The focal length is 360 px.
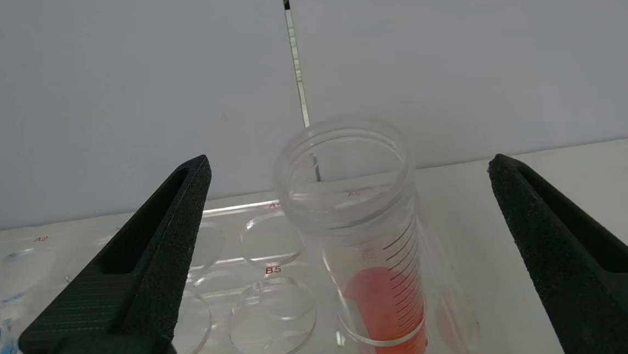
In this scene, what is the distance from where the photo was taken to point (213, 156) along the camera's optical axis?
28.1cm

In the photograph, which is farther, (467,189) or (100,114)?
(467,189)

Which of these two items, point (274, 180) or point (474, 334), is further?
point (274, 180)

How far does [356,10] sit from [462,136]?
0.452 feet

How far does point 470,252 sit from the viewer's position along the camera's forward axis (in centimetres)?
24.2

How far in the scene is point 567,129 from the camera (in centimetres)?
29.7

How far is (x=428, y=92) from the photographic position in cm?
26.1

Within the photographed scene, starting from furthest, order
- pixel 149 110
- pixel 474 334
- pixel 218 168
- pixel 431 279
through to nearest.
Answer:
pixel 218 168 > pixel 149 110 > pixel 431 279 > pixel 474 334

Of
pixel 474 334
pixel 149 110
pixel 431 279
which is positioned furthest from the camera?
pixel 149 110

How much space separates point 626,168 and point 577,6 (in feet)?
0.486

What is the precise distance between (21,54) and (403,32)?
247 millimetres

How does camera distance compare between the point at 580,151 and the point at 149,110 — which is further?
the point at 580,151

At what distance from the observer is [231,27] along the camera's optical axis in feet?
0.732

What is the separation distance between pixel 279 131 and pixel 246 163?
0.040 m

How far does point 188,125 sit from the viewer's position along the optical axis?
0.263 metres

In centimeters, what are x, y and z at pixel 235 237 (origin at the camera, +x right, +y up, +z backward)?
(-5.9, -4.5, -26.5)

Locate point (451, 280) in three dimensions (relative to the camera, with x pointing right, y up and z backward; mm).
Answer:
(89, -67, -226)

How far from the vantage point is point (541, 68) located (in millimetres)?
258

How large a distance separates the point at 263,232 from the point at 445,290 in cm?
13.2

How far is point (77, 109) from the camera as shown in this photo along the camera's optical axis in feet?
0.827

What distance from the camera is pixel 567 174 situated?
0.294 metres

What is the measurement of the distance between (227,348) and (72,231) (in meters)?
0.200

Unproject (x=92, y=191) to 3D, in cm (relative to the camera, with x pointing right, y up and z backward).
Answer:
(-18.5, -1.2, -29.8)
